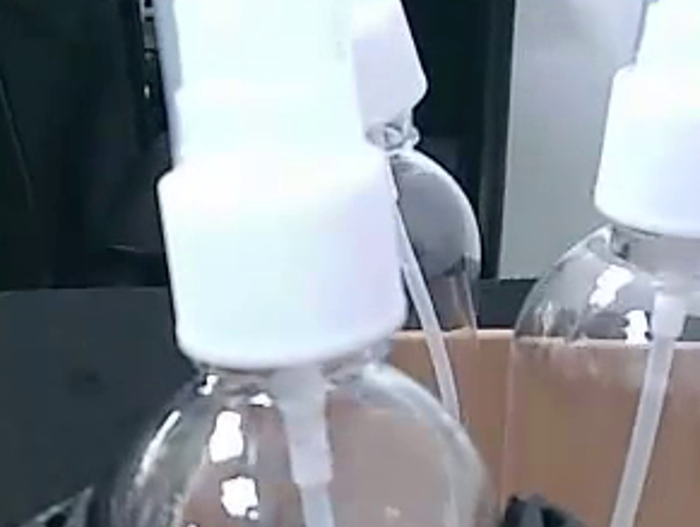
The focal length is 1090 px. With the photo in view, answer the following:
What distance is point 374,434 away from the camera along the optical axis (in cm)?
12.0

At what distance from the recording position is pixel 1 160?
0.580m

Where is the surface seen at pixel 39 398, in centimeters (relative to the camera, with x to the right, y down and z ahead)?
(-8.2, 3.5, 28.0)

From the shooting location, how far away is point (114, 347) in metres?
0.301

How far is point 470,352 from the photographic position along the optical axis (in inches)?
9.34

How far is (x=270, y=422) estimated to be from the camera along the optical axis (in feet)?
0.384

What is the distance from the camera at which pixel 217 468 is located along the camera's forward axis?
11.7 centimetres

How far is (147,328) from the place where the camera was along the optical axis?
0.311 meters

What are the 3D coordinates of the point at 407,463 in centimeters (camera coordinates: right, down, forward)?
(0.6, 2.2, 12.1)

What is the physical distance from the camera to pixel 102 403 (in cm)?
27.8

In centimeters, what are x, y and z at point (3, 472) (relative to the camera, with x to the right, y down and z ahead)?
(-8.3, 5.0, 25.2)

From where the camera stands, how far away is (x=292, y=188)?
110 millimetres
